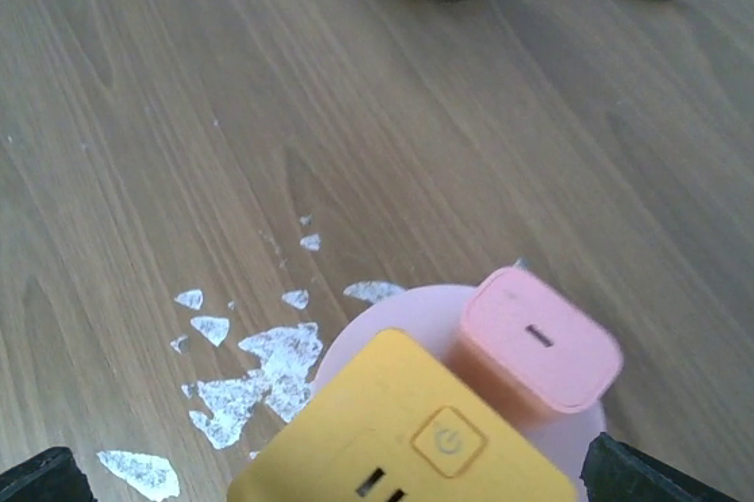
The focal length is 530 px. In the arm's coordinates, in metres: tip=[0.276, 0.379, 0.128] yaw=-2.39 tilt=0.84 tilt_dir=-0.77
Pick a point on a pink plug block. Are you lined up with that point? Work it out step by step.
Pink plug block: pixel (541, 362)
Spot straight below the gripper: (344, 480)
Offset right in the image ≈ 0.053 m
Offset up in the image ≈ 0.030 m
Image right, in the arm's axes = (cos(yaw), sin(yaw)) = (cos(-2.39), sin(-2.39)) = (-0.731, -0.683)
Image up, in the arm's axes = (-sin(yaw), cos(yaw)) = (0.683, -0.731)
Move = offset right × image right + offset up × image up = 0.053 × (-0.731, -0.683) + 0.030 × (0.683, -0.731) = (-0.018, -0.058) m
New position = tip + move = (0.276, 0.379) + (-0.018, -0.058) = (0.258, 0.321) m
Length of the move = √((-0.018)² + (-0.058)²) = 0.061 m
Lined up (within 0.02 m)? 0.061 ≥ 0.02, so no
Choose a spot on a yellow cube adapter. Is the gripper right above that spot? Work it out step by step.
Yellow cube adapter: pixel (400, 501)
Spot straight below the gripper: (344, 480)
Offset right in the image ≈ 0.012 m
Offset up in the image ≈ -0.005 m
Image right, in the arm's axes = (cos(yaw), sin(yaw)) = (cos(-2.39), sin(-2.39)) = (-0.731, -0.683)
Image up, in the arm's axes = (-sin(yaw), cos(yaw)) = (0.683, -0.731)
Move = offset right × image right + offset up × image up = 0.012 × (-0.731, -0.683) + (-0.005) × (0.683, -0.731) = (-0.012, -0.005) m
New position = tip + move = (0.276, 0.379) + (-0.012, -0.005) = (0.264, 0.374) m
Length of the move = √((-0.012)² + (-0.005)²) = 0.013 m
Lined up (within 0.02 m)? 0.013 < 0.02, so yes
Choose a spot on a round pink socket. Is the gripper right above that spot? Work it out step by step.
Round pink socket: pixel (427, 312)
Spot straight below the gripper: (344, 480)
Offset right in the image ≈ 0.028 m
Offset up in the image ≈ 0.058 m
Image right, in the arm's axes = (cos(yaw), sin(yaw)) = (cos(-2.39), sin(-2.39)) = (-0.731, -0.683)
Image up, in the arm's axes = (-sin(yaw), cos(yaw)) = (0.683, -0.731)
Move = offset right × image right + offset up × image up = 0.028 × (-0.731, -0.683) + 0.058 × (0.683, -0.731) = (0.019, -0.062) m
New position = tip + move = (0.276, 0.379) + (0.019, -0.062) = (0.295, 0.317) m
Length of the move = √(0.019² + (-0.062)²) = 0.065 m
Lined up (within 0.02 m)? 0.065 ≥ 0.02, so no
